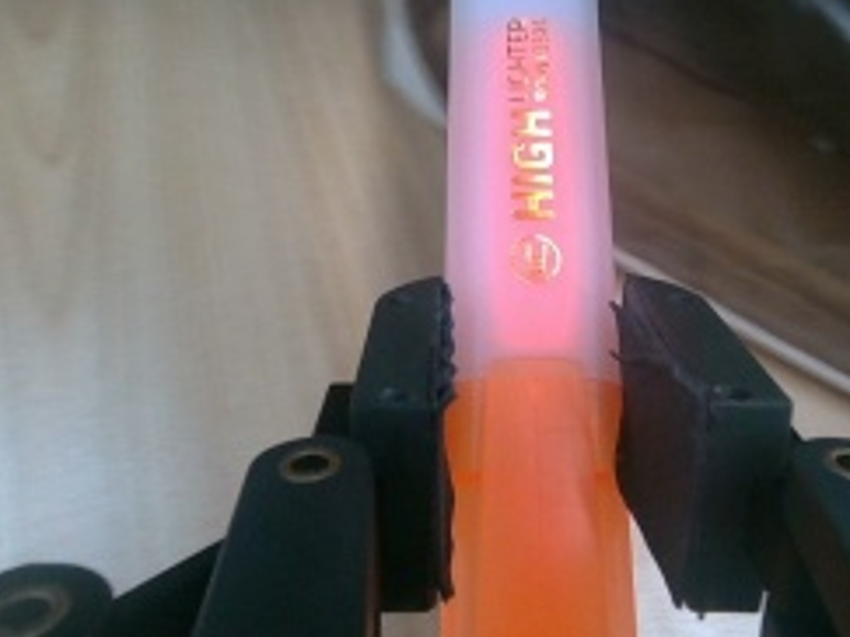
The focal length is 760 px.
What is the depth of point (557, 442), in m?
0.082
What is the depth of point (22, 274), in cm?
16.4
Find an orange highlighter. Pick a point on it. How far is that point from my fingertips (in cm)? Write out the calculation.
Where the fingertips would meet: pixel (527, 341), depth ~ 11.2 cm
Orange highlighter: pixel (536, 614), depth ~ 7.5 cm
Forward = object depth - fingertip depth = 7.5 - 11.2 = -3.7 cm
Right of the fingertips ~ -0.2 cm
Down from the fingertips ~ 2.5 cm
Straight-line distance = sqrt(forward**2 + right**2 + down**2) = sqrt((-3.7)**2 + (-0.2)**2 + 2.5**2) = 4.5 cm
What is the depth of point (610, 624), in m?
0.076
